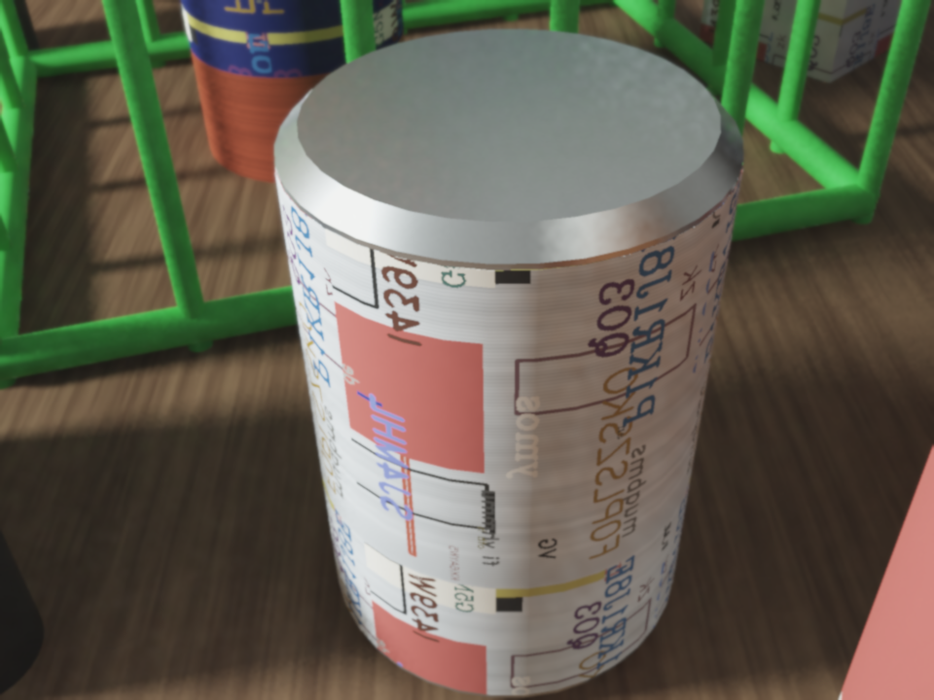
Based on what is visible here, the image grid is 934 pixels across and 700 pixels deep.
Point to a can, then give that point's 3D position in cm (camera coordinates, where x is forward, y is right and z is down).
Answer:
[507,340], at (14.3, 0.6, -0.1)

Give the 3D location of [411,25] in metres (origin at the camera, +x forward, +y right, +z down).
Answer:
(0.463, -0.025, -0.147)

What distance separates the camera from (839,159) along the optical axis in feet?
1.13

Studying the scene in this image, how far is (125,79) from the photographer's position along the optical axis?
23.9 centimetres

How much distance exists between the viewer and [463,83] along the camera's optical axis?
6.65 inches

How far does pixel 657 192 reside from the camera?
0.14 metres

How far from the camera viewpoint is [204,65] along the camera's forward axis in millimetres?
349

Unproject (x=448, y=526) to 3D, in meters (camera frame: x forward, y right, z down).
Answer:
(0.170, -0.003, 0.029)

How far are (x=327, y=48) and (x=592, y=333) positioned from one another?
0.22 meters

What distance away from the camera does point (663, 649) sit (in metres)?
0.21

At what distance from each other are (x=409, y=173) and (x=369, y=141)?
0.01 metres

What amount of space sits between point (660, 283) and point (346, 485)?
2.74 inches

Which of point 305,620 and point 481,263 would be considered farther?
point 305,620

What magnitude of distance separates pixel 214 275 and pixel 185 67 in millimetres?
164

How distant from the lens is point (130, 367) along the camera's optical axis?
0.938 ft

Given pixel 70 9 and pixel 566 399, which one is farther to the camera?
pixel 70 9

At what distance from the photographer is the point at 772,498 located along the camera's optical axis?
0.24 meters

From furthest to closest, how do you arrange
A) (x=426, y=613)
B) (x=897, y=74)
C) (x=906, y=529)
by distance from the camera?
(x=897, y=74), (x=426, y=613), (x=906, y=529)
